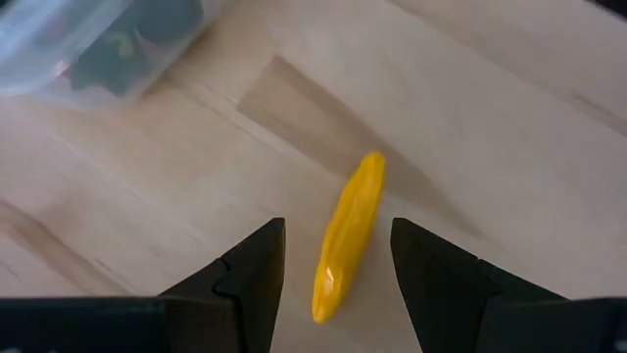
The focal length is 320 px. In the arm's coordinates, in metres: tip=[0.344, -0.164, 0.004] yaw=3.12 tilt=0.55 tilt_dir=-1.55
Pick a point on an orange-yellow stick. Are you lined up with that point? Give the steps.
Orange-yellow stick: at (349, 235)
Where the gripper would land: (343, 235)
Error right in the image ≈ 0.002 m
Error up in the image ≈ 0.000 m
Image right, in the arm's axes = (cos(yaw), sin(yaw)) = (cos(3.12), sin(3.12)) = (-1.000, 0.022)
Image up, in the arm's axes = (-sin(yaw), cos(yaw)) = (-0.022, -1.000)
Move = error right · image right + error up · image up = 0.002 · (-1.000, 0.022) + 0.000 · (-0.022, -1.000) = (-0.002, 0.000) m
Goal = tip + move = (0.344, -0.164) + (-0.002, 0.000) = (0.342, -0.164) m
Length of the move = √((-0.002)² + 0.000²) = 0.002 m
Lined up (within 0.02 m)? 0.002 < 0.02, so yes
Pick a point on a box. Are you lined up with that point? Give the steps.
Box: at (59, 39)
Where the gripper would land: (343, 235)
Error right in the image ≈ -0.072 m
Error up in the image ≈ 0.046 m
Image right, in the arm's axes = (cos(yaw), sin(yaw)) = (cos(3.12), sin(3.12)) = (-1.000, 0.022)
Image up, in the arm's axes = (-sin(yaw), cos(yaw)) = (-0.022, -1.000)
Move = error right · image right + error up · image up = -0.072 · (-1.000, 0.022) + 0.046 · (-0.022, -1.000) = (0.071, -0.048) m
Goal = tip + move = (0.344, -0.164) + (0.071, -0.048) = (0.415, -0.212) m
Length of the move = √(0.071² + (-0.048)²) = 0.086 m
Lined up (within 0.02 m)? 0.086 ≥ 0.02, so no
